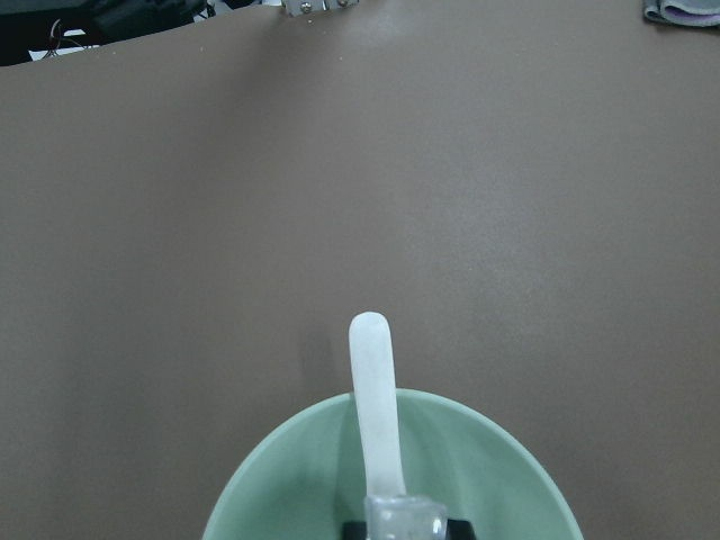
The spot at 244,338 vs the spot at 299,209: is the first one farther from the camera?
No
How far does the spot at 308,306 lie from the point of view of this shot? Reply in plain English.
Estimated at 29.9 centimetres.
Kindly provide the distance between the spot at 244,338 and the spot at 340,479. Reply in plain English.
10.2 centimetres
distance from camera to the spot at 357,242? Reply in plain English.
Maybe 32.2 centimetres.
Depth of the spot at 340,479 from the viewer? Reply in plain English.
Approximately 22.6 centimetres.
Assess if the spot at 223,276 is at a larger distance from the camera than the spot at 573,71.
No
